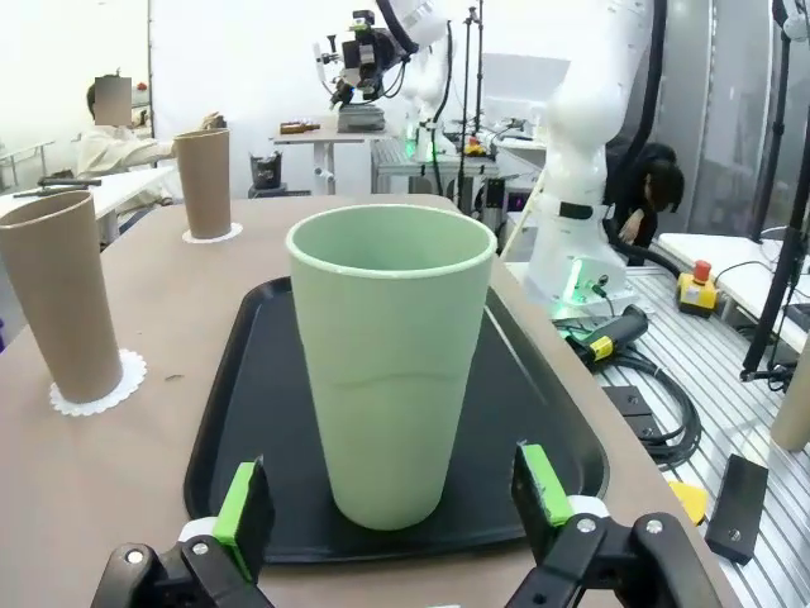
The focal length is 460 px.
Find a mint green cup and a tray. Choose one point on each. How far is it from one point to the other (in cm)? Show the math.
Mint green cup: pixel (390, 367), depth ≈ 17.0 cm
Tray: pixel (255, 381), depth ≈ 35.1 cm
Difference in the image plane ≈ 11.5 cm
Depth difference = 35.1 − 17.0 = 18.1 cm
Total distance = √(difference in the image plane² + depth difference²) = √(11.5² + 18.1²) = 21.4 cm
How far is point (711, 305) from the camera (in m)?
0.752
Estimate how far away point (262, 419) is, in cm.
31.4
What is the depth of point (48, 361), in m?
0.287
